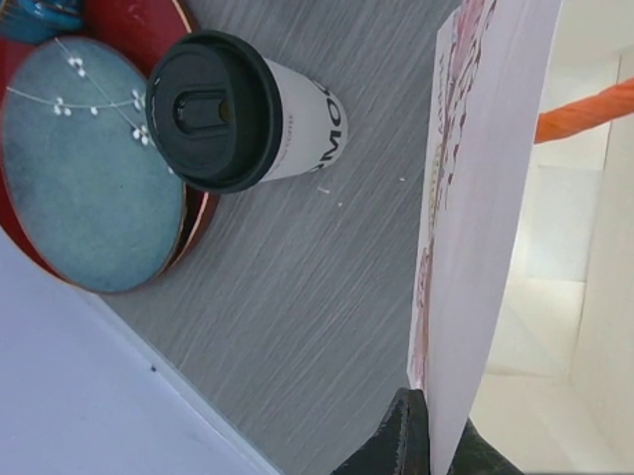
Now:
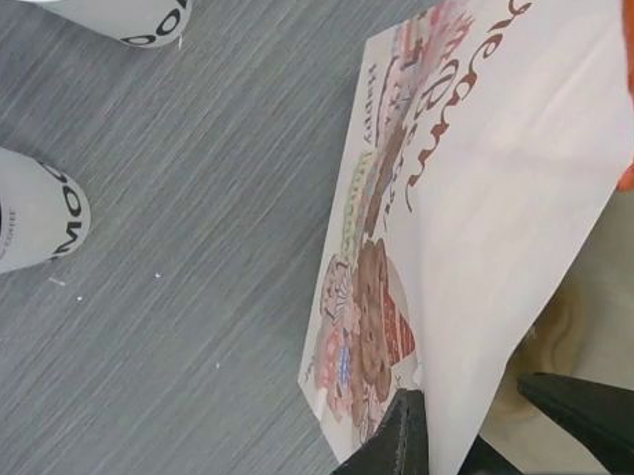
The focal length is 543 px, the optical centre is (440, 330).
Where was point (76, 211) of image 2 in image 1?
[337, 121]
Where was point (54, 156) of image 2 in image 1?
[321, 73]
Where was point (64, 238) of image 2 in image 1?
[328, 146]
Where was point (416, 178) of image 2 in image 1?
moved
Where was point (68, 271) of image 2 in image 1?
[331, 180]
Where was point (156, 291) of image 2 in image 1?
[401, 194]
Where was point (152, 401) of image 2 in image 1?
[397, 297]
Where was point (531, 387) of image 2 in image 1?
moved
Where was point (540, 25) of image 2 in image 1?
out of view
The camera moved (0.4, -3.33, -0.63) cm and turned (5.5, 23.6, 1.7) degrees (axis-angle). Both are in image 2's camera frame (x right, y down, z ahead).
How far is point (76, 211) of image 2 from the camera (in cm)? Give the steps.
In image 1: (337, 121)
Lens distortion: small
With the camera's turn undone = (337, 121) rotated by (-5.5, -23.6, -1.7) degrees = (71, 154)
Shift in y = 154 - 211 = -57 px
Pixels from centre = 154 - 330 = -176 px
Depth = (focal length * move down - pixels from centre * move ahead) / shift = (543 * (-3.33) - (-176) * (-0.63)) / (-57) = (-1808.19 - 110.88) / (-57) = -1919.07 / (-57) = 33.7 cm
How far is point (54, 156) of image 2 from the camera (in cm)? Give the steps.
In image 1: (321, 73)
Lens distortion: too large to triangulate
Estimated depth ~ 34.9 cm
